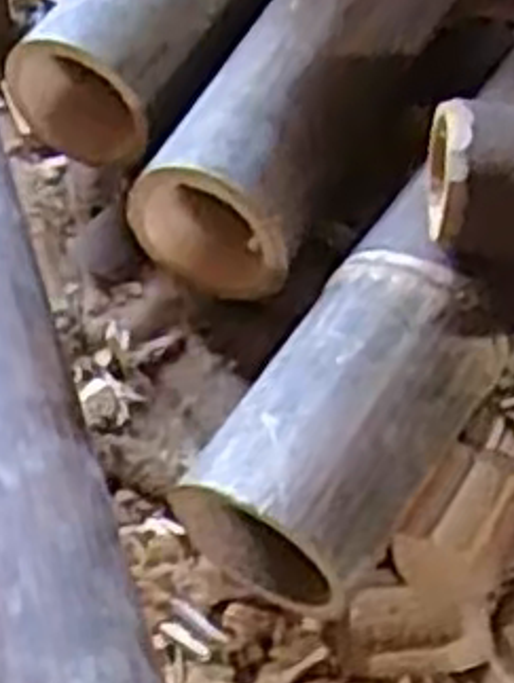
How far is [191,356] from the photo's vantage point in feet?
1.951

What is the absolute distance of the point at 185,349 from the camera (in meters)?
0.598

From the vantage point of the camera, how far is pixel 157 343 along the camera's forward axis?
0.603 metres

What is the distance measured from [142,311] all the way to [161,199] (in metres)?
0.067

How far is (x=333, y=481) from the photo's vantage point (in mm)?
486

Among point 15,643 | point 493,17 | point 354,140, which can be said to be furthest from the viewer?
point 493,17

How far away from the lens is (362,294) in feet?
1.746

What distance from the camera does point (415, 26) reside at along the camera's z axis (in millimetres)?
640

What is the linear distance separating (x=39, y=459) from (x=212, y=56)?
259mm

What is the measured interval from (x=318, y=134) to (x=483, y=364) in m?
0.128

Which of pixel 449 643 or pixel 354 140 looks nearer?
pixel 449 643

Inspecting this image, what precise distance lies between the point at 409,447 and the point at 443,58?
25.2 centimetres

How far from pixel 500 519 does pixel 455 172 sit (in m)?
0.148

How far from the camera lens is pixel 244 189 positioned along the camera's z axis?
1.814 ft

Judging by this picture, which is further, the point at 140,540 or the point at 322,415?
the point at 140,540

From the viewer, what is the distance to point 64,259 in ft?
2.076

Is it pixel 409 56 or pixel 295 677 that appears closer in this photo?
pixel 295 677

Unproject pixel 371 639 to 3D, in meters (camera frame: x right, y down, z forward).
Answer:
(0.044, 0.117, 0.532)

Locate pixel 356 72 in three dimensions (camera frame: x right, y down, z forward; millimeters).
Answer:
(46, -125, 605)

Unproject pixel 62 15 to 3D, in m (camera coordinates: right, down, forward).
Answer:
(-0.091, -0.153, 0.601)

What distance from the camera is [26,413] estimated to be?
453mm

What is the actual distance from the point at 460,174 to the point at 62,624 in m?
0.220

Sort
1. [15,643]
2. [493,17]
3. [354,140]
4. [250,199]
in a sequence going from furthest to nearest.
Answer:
[493,17]
[354,140]
[250,199]
[15,643]
